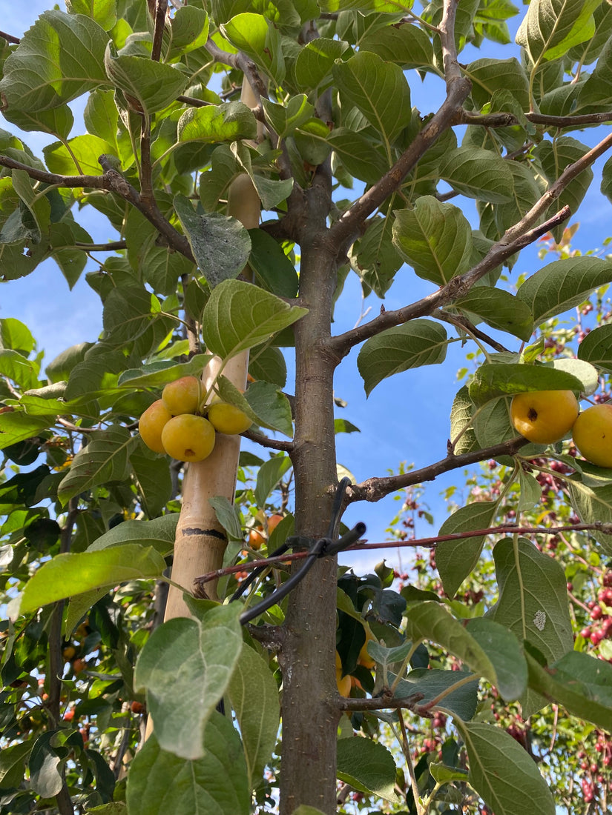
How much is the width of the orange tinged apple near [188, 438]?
around 32 mm
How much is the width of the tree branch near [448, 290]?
around 11 mm
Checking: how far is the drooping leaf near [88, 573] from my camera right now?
around 444 mm
